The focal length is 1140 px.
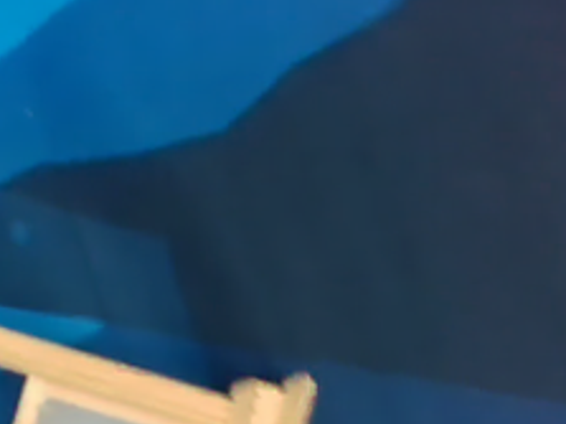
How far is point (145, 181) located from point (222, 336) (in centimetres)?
5.5

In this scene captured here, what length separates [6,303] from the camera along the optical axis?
35.5 cm

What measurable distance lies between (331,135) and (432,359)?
0.253 ft

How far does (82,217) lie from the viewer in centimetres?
35.9

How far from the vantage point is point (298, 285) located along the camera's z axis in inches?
14.45

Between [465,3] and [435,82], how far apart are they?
0.03 m

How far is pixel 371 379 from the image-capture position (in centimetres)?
36.9

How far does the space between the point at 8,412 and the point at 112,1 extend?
0.13 m

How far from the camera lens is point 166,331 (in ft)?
1.18

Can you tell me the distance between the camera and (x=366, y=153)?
37.2 cm

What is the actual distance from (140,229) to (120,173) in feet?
0.06

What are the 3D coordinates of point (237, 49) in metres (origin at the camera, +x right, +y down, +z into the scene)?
(-0.015, -0.051, 0.368)

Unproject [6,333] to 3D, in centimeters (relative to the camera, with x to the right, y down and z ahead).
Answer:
(-8.4, 3.7, 34.4)

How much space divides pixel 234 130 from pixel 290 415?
91 mm

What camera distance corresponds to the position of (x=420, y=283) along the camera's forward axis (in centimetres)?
37.2

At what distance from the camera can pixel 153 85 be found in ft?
1.20

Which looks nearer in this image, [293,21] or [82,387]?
[82,387]

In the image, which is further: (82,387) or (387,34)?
(387,34)

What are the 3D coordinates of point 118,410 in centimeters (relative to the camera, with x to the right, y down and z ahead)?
(-5.0, 6.1, 35.0)

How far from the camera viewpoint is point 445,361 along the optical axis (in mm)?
372
